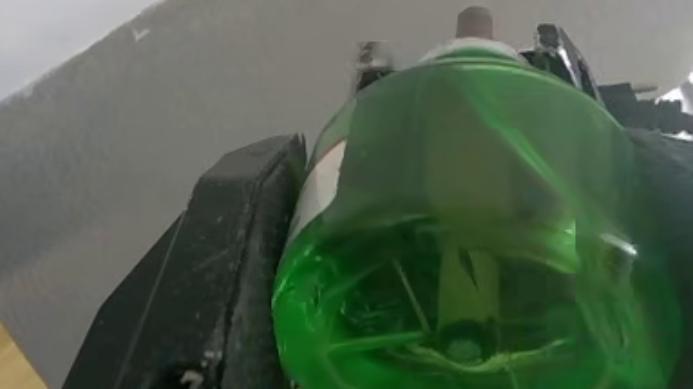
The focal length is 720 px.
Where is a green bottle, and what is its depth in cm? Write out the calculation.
Pixel: (476, 308)
Edge pixels: (299, 202), (677, 312)
Apparent size = √((677 − 299)² + (312 − 202)²) = 394 px
Real size ≈ 4.0 cm
Depth = focal length × real size ÷ apparent size = 720 × 4.0 ÷ 394 = 7.3 cm
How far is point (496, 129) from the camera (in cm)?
7.5
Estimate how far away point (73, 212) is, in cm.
72.0
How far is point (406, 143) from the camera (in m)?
0.07
